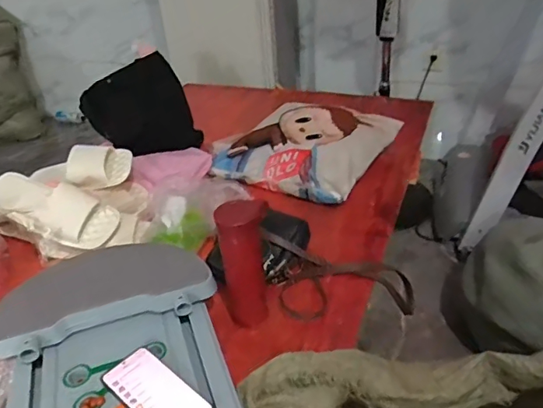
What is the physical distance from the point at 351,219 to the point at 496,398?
0.472m

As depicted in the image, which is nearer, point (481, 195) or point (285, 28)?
point (481, 195)

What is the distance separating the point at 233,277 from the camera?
823 mm

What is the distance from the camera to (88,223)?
1.042 metres

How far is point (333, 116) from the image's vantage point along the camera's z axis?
1.405 meters

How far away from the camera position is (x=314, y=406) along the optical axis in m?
0.721

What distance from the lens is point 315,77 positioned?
2.823 m

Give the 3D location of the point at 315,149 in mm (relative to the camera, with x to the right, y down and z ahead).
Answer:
(114, -143, 1276)

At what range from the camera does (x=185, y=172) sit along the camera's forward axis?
4.179 ft

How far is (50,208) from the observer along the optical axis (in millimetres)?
1029

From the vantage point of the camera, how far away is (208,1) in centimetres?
217.4

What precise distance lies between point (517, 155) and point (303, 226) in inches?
52.72

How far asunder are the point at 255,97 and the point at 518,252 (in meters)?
1.096

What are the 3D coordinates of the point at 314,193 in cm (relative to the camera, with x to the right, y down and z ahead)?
(10.6, -2.6, 120.9)

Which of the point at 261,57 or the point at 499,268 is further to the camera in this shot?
the point at 261,57

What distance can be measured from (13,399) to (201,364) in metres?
0.276

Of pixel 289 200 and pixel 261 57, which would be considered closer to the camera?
pixel 289 200

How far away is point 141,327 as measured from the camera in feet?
2.593

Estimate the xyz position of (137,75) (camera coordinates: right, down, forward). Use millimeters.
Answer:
(-389, -371, 1426)

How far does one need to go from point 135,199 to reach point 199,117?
0.763 meters

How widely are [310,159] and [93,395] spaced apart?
2.508ft

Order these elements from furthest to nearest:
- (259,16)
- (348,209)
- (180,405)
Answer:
(259,16) → (348,209) → (180,405)

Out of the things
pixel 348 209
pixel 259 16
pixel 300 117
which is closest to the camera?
pixel 348 209
